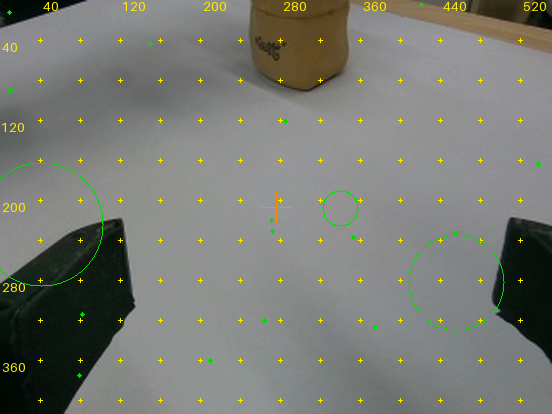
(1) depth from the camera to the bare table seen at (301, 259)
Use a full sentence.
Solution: The range from the camera to the bare table seen at (301, 259) is 19 cm.
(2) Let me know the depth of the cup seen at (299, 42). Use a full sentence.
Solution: The camera sees the cup seen at (299, 42) at a depth of 28 cm.
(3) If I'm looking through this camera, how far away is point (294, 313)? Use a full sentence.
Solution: Measured from the camera, point (294, 313) is 17 cm away.
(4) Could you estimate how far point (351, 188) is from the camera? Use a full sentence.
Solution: From where the picture was taken, point (351, 188) is about 22 cm away.
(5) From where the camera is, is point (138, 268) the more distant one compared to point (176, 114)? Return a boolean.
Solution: false
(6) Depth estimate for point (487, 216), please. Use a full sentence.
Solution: The range from the camera to point (487, 216) is 20 cm.
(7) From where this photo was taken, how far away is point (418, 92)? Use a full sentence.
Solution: The z-distance from the camera to point (418, 92) is 29 cm.
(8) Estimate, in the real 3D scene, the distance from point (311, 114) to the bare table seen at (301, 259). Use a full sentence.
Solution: Taking depth into account, point (311, 114) and the bare table seen at (301, 259) are 13 cm apart.
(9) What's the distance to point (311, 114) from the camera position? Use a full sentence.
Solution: The picture puts point (311, 114) at a depth of 28 cm.
